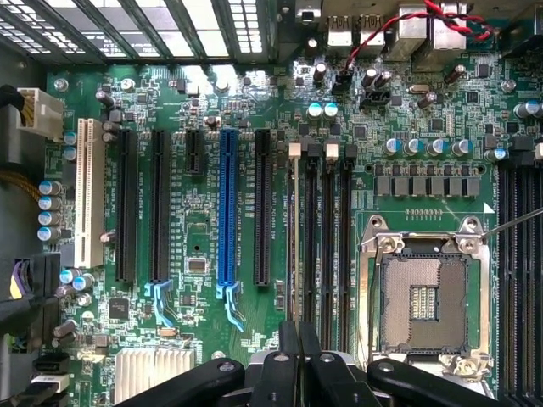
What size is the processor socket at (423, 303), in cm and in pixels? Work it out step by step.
Real size ≈ 5.8 cm
Endpoints: (423, 353), (425, 254)
Apparent size = √((425 - 423)² + (353 - 254)²) = 99 px
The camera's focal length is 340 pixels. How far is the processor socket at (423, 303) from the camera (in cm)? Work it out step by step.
Distance = focal length × real size / apparent size = 340 × 5.8 / 99 = 19.9 cm
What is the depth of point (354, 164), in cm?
18.7
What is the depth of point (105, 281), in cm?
20.2
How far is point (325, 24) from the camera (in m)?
0.188
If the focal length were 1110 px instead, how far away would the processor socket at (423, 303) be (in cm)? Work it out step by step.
Distance = focal length × real size / apparent size = 1110 × 5.8 / 99 = 65.0 cm
